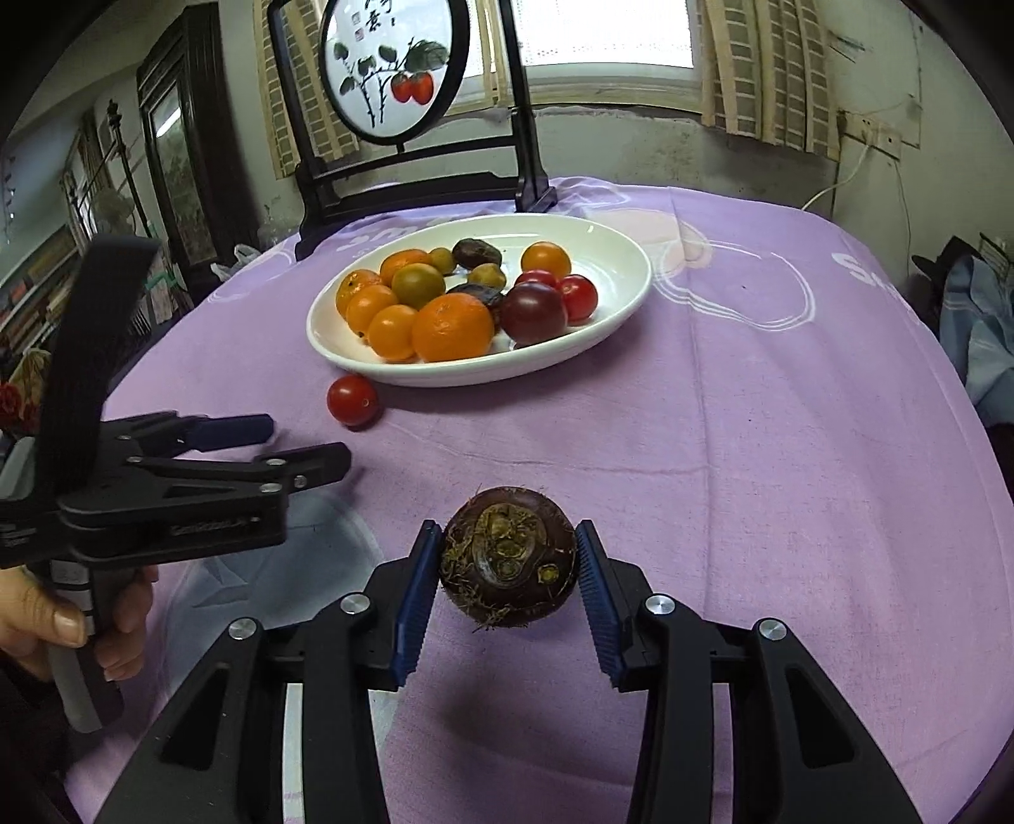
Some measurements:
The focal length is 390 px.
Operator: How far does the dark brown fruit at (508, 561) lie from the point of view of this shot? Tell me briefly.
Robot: Close to 4.0 inches.
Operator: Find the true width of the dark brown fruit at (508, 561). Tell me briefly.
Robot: About 1.5 inches across.
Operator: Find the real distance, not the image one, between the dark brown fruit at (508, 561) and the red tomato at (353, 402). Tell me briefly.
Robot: 5.3 inches
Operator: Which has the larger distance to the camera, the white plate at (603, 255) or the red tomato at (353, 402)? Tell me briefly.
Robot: The white plate, by depth.
